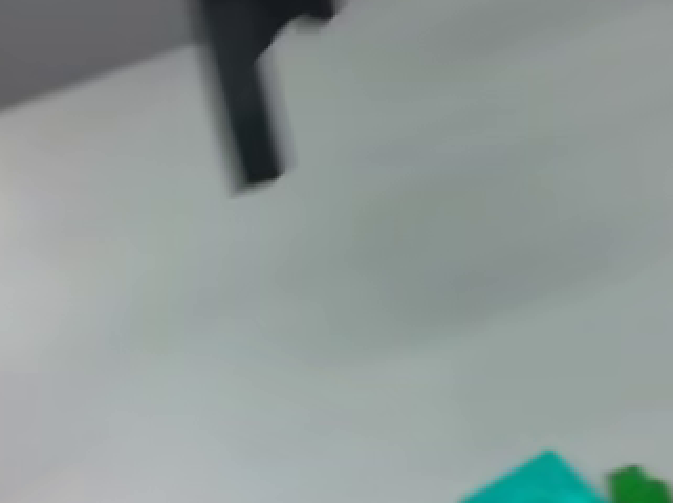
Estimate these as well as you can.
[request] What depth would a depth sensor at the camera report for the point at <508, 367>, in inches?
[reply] Approximately 16.1 inches
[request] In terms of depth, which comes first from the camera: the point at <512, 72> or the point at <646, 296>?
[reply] The point at <646, 296>
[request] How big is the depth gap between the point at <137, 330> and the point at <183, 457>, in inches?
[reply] Approximately 2.7 inches
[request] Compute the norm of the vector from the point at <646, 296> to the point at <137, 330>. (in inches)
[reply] Approximately 7.7 inches
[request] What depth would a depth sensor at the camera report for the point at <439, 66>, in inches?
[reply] Approximately 23.3 inches
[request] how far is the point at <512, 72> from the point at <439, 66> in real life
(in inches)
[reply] Approximately 1.6 inches
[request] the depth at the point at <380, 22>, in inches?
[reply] Approximately 25.6 inches
